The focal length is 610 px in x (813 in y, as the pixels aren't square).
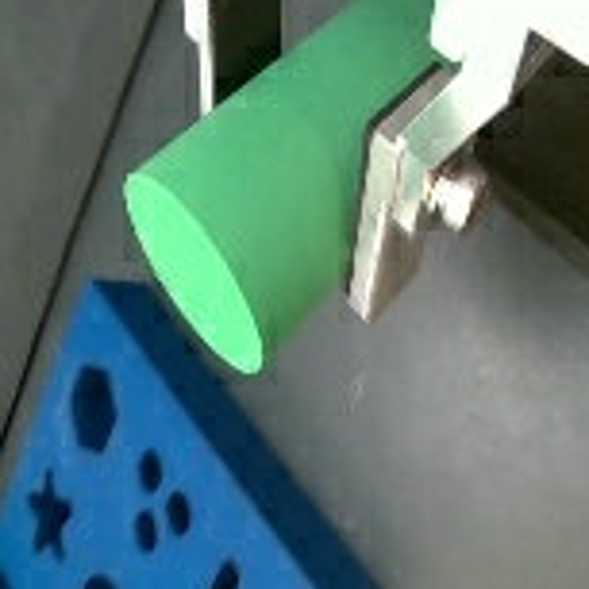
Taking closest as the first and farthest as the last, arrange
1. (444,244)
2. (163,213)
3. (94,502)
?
(163,213) < (444,244) < (94,502)

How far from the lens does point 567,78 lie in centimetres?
27.8

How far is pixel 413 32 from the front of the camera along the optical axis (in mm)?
157

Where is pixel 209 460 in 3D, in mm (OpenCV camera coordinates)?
(-45, 66, 318)

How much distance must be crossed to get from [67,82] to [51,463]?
19.5 centimetres

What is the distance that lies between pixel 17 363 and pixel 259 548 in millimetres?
268

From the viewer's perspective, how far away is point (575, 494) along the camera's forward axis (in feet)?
0.903

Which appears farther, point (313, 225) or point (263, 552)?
point (263, 552)

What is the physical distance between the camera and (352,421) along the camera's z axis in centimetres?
33.2

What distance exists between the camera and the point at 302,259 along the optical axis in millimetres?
130

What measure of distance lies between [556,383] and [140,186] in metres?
0.220

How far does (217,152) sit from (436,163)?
0.152ft

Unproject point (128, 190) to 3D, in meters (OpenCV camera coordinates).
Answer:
(-0.038, -0.018, 0.137)

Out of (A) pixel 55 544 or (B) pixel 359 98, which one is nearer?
(B) pixel 359 98

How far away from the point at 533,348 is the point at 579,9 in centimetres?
23.6

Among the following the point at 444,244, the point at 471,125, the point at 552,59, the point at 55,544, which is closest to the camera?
the point at 471,125

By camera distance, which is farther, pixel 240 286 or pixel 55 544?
pixel 55 544

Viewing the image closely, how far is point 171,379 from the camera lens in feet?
1.130

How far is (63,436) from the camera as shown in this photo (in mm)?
377

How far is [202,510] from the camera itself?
319 mm

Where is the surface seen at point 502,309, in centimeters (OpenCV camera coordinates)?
(10.0, 0.6, 29.5)

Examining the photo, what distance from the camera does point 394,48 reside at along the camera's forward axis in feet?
0.501

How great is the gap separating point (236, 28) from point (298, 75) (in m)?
0.017
